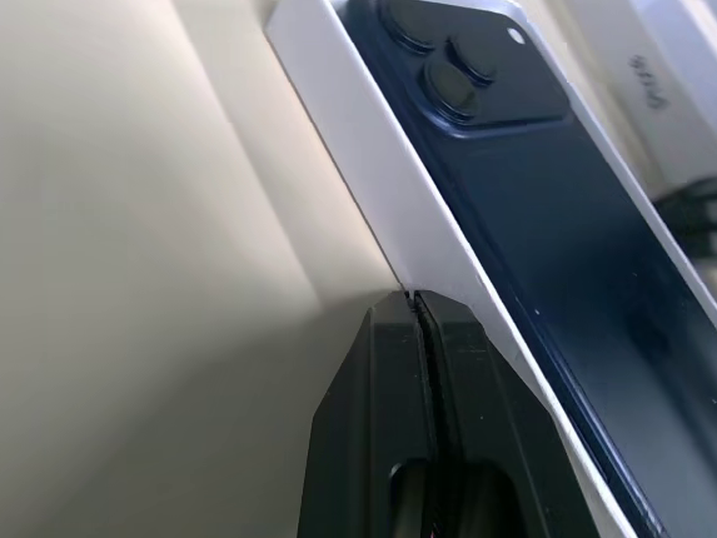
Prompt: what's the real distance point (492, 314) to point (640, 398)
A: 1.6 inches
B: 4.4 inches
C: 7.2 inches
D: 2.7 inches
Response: A

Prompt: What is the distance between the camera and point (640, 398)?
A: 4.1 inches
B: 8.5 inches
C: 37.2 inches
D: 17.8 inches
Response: A

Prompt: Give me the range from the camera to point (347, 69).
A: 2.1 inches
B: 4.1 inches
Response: B

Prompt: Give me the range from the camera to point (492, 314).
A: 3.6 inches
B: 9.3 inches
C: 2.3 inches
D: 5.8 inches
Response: A

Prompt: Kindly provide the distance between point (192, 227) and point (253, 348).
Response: 1.0 inches

